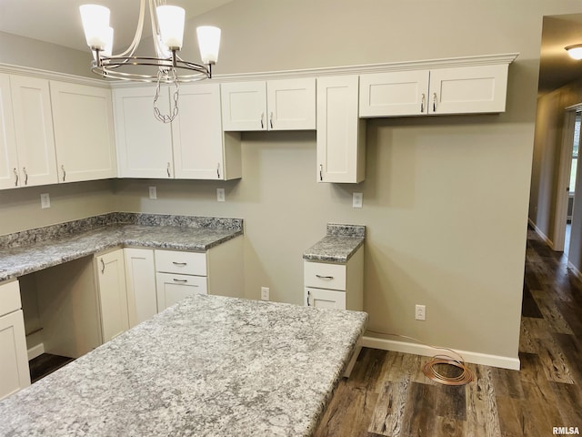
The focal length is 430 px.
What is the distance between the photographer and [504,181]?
3.04 m

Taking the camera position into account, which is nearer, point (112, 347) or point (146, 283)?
point (112, 347)

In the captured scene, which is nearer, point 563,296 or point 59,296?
point 59,296

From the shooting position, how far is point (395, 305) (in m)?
3.45

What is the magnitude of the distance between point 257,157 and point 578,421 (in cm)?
284

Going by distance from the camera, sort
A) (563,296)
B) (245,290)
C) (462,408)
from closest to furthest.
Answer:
(462,408) < (245,290) < (563,296)

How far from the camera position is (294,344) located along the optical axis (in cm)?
155

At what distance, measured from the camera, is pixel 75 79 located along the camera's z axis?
3260 millimetres

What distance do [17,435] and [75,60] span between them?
3.26 metres

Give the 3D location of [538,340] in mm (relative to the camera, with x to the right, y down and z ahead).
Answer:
(2082, 1020, 3613)

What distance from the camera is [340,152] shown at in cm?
309

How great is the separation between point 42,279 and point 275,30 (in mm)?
2672

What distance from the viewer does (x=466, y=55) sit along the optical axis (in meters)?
2.98

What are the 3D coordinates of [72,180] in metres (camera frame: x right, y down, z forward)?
(-1.69, -0.29, 3.32)

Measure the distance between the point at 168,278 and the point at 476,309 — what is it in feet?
7.80

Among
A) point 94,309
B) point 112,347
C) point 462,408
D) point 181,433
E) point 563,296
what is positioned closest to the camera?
point 181,433

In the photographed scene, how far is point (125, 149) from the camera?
3682 mm

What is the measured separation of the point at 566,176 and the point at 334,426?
5.34 m

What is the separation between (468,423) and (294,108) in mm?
2368

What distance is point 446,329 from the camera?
334cm

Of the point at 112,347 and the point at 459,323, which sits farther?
the point at 459,323

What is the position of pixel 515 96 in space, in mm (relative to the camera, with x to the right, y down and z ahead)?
(1529, -828, 2934)

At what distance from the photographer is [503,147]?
3.01 meters
